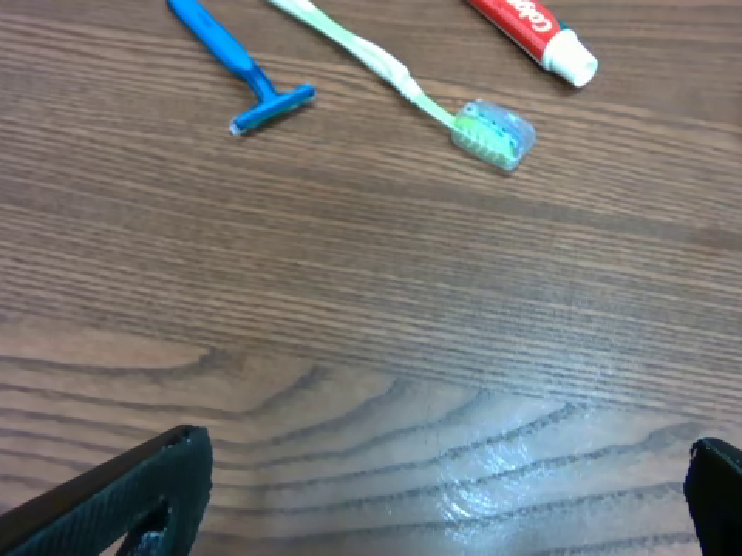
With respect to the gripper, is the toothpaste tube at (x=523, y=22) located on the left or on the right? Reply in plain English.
With respect to the fingers, the toothpaste tube at (x=523, y=22) is located on the right.
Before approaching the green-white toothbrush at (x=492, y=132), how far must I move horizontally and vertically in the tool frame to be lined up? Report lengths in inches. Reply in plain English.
In the end effector's frame, pointing the fingers straight at the green-white toothbrush at (x=492, y=132) calls for a shift of 0.8 in to the right and 1.2 in up.
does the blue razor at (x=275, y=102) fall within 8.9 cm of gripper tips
Nope.
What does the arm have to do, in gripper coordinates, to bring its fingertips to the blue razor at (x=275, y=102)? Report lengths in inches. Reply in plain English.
The hand-frame displacement from the fingertips to the blue razor at (x=275, y=102) is 3.1 in to the left, 1.7 in up and 6.7 in forward.
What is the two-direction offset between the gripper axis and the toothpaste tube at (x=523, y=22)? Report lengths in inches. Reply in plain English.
The alignment correction needed for the toothpaste tube at (x=523, y=22) in gripper coordinates is 1.6 in to the right and 3.1 in up.
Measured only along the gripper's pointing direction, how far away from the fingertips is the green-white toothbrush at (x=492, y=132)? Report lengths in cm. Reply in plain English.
Only counting the approach direction, the green-white toothbrush at (x=492, y=132) is forward of the fingertip plane by 16.5 cm.
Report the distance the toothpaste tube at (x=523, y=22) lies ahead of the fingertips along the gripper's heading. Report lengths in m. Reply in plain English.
The axial distance from the jaws to the toothpaste tube at (x=523, y=22) is 0.228 m.
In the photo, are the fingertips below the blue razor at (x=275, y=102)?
Yep.
